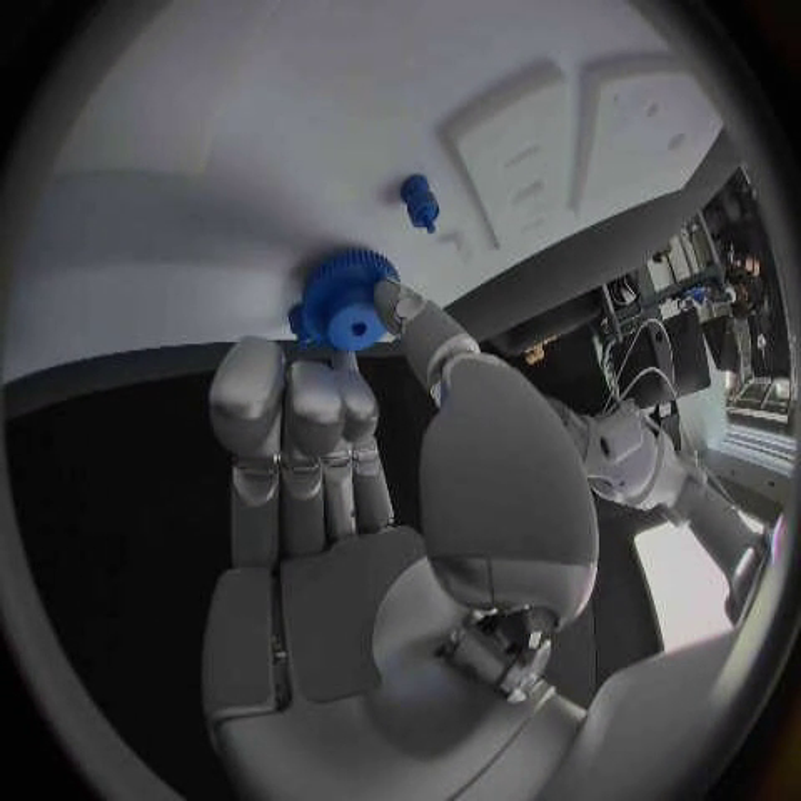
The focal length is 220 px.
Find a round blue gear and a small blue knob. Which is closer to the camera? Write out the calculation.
Round blue gear: at (337, 309), depth ≈ 10.9 cm
Small blue knob: at (421, 204), depth ≈ 7.8 cm
Depths: 7.8 < 10.9
Closer to the camera: small blue knob
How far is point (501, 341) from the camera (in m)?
1.173
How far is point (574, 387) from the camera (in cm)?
199.6
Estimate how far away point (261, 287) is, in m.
0.105
